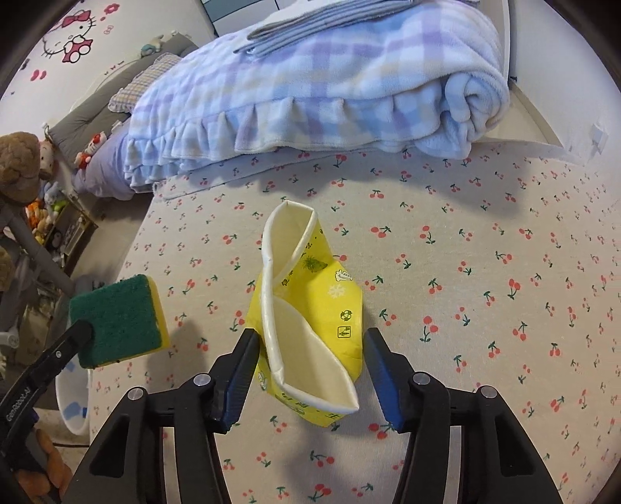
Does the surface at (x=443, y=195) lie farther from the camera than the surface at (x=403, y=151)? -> no
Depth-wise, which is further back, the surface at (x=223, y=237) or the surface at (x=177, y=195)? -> Looking at the surface at (x=223, y=237) and the surface at (x=177, y=195), the one further back is the surface at (x=177, y=195).
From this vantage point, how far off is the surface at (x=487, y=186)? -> The range from the camera to the surface at (x=487, y=186) is 18.9 centimetres.
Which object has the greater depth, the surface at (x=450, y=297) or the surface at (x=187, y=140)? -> Of the two, the surface at (x=450, y=297) and the surface at (x=187, y=140), the farther is the surface at (x=187, y=140).
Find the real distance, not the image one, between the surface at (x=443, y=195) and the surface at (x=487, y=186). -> From the surface at (x=443, y=195) to the surface at (x=487, y=186) it is 6.0 centimetres.
